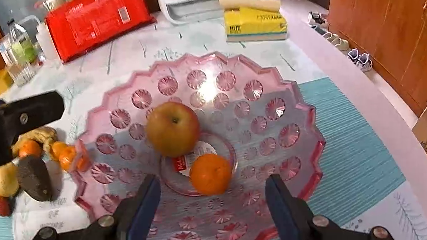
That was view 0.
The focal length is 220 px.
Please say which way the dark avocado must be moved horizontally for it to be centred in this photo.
Right
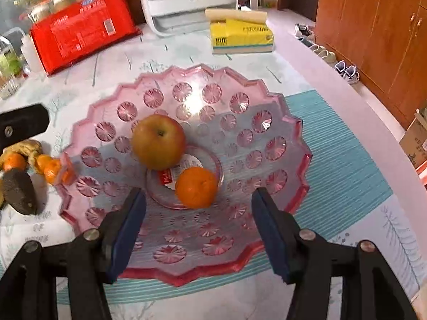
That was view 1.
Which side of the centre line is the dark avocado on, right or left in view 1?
Left
